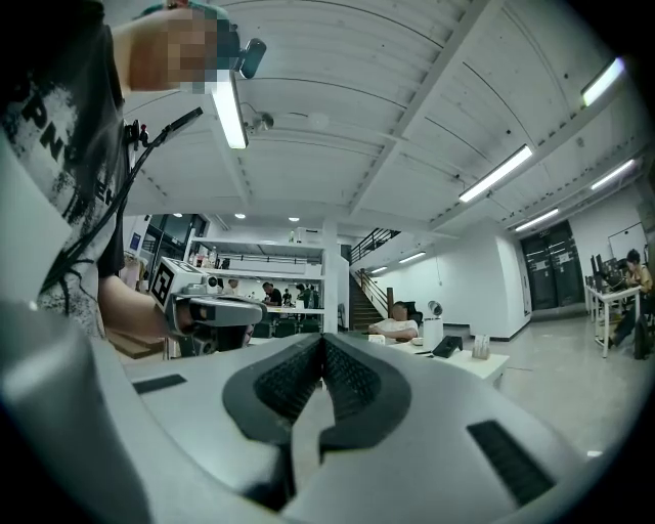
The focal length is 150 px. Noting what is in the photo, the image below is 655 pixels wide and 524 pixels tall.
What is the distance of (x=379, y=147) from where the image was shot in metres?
1.608

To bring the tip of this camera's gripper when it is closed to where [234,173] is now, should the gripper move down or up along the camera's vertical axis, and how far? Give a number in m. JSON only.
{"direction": "up", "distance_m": 1.187}

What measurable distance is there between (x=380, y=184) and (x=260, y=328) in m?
2.705

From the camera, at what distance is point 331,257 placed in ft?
8.380

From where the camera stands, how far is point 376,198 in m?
2.584

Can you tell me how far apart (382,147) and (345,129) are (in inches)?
20.45

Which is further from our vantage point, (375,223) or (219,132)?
(375,223)

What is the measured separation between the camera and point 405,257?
17.468 ft

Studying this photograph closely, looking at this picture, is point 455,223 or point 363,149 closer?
point 363,149

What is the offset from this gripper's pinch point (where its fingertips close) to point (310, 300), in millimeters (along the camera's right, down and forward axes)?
(-180, 490, 1795)

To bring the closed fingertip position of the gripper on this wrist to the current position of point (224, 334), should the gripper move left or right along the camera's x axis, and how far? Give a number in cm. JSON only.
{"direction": "left", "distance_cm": 13.4}

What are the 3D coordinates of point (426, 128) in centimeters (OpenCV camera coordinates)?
(113.4, -145.3, 123.6)

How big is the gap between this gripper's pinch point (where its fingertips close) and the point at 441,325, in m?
1.266

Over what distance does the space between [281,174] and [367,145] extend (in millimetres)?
1279

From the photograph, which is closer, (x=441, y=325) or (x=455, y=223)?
(x=441, y=325)

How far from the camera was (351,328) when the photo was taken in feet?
13.959

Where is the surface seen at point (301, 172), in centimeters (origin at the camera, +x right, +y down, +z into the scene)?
(-35.2, -125.3, 208.3)

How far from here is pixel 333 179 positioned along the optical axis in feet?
7.293

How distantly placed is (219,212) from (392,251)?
17.228ft

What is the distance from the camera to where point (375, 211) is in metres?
2.992

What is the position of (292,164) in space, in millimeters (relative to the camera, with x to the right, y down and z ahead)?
(-460, -1297, 1925)

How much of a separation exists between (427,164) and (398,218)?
1461mm

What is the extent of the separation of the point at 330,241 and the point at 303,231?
23.32 inches

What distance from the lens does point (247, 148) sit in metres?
1.592

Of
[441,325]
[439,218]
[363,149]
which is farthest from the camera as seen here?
[439,218]

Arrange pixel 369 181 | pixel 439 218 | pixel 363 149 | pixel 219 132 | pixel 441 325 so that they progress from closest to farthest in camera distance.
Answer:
pixel 441 325 < pixel 219 132 < pixel 363 149 < pixel 369 181 < pixel 439 218

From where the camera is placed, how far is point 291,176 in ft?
7.076
